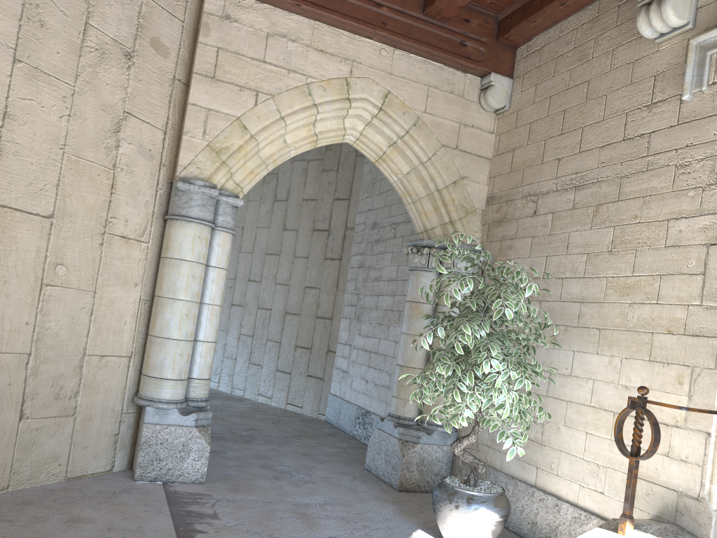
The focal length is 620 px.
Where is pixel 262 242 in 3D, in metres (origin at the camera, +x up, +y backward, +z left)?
(0.69, -7.71, 1.20)

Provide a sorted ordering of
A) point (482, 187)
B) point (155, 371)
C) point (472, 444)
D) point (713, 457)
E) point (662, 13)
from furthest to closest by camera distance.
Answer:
point (482, 187)
point (472, 444)
point (155, 371)
point (662, 13)
point (713, 457)

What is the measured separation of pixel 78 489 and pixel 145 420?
0.49 metres

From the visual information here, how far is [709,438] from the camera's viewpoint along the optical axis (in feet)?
8.52

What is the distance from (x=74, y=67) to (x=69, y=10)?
0.87 feet

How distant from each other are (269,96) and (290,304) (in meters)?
3.67

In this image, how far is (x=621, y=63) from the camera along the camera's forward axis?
3412 mm

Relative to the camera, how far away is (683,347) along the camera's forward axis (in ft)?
9.11

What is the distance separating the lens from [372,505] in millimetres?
3742

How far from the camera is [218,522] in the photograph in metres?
3.04

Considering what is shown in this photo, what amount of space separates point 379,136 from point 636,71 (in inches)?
65.5

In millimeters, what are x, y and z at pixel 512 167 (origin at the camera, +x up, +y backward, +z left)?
(888, -4212, -1048)

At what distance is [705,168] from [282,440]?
12.4ft

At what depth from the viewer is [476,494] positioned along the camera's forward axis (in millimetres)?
3102

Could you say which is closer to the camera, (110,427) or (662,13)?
(662,13)

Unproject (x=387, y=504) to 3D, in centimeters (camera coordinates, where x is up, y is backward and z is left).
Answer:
(-127, -381, -18)

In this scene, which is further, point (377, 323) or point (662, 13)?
point (377, 323)

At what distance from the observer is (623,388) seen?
3053 millimetres

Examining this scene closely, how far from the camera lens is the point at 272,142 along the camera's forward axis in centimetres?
398

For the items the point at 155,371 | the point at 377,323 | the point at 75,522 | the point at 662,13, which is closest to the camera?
the point at 75,522

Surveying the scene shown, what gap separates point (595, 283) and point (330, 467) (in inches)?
91.8

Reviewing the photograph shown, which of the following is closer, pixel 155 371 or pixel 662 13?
pixel 662 13

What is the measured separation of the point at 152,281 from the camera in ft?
12.3
